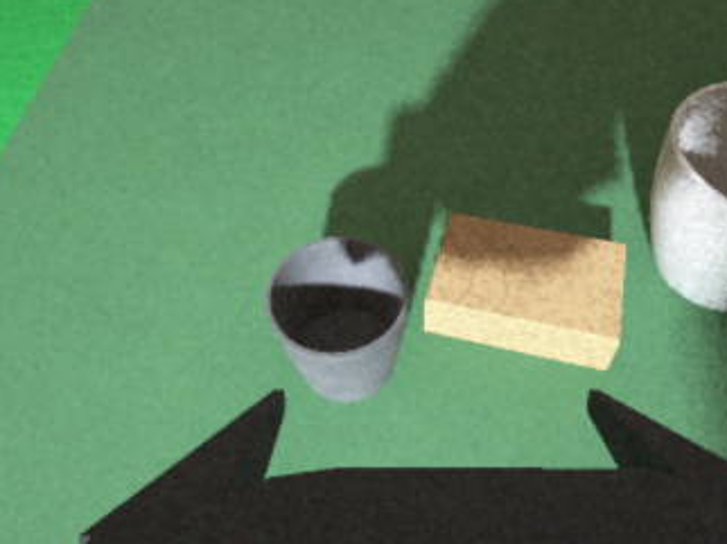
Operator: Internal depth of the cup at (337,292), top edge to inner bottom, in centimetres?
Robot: 3.7
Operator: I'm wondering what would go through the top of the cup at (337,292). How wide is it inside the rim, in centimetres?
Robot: 4.4
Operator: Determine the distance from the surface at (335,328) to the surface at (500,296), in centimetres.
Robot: 6.2
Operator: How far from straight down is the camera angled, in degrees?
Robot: 36
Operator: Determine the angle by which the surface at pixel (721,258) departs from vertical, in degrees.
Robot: 7
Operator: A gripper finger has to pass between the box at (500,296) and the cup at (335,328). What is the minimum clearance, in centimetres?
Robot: 1.0
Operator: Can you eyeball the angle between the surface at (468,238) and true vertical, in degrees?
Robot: 90
